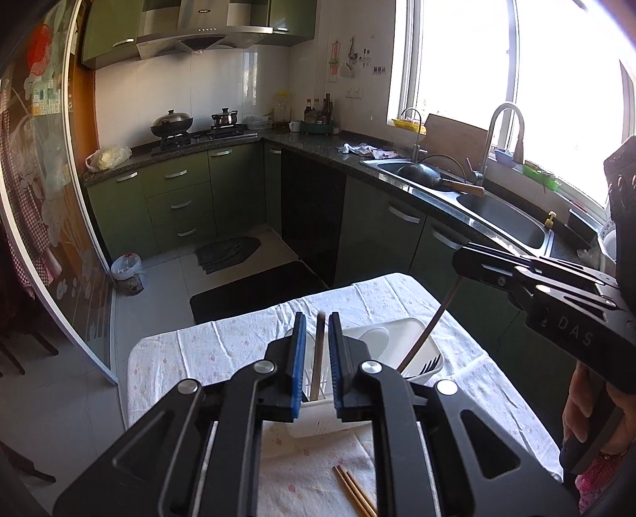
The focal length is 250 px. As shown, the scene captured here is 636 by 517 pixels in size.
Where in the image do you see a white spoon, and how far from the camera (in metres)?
[374,338], 0.206 metres

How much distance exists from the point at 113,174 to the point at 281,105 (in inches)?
59.49

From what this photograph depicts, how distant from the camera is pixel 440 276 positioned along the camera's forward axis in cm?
71.2

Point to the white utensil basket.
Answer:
(417, 334)

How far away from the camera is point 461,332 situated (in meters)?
0.39

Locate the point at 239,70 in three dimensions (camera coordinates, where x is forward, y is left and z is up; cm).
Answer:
(153.4, 65.1, 161.2)

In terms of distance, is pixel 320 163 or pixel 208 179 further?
pixel 208 179

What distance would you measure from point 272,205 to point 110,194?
3.823ft

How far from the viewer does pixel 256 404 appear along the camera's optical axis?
0.06 metres

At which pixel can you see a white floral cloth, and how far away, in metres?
(223,350), 0.346 metres

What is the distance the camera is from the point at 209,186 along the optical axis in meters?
1.50

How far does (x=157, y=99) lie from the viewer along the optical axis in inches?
51.17

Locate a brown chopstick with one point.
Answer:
(318, 354)

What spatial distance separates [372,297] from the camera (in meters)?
0.46

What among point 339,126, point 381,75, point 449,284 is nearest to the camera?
point 449,284

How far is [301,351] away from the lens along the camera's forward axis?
3.61 inches

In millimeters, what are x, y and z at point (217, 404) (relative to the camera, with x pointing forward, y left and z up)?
(62, 31, -45)

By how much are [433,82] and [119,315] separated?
2369 millimetres

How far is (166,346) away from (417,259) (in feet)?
2.47

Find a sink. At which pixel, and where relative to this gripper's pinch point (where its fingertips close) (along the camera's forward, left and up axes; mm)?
(497, 214), offset (676, -761, 226)

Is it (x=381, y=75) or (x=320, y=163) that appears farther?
(x=381, y=75)

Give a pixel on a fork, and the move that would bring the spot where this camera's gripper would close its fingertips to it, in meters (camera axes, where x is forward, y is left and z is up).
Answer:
[429,364], offset (0.059, -0.103, -0.059)

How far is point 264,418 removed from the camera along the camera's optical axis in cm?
6.4
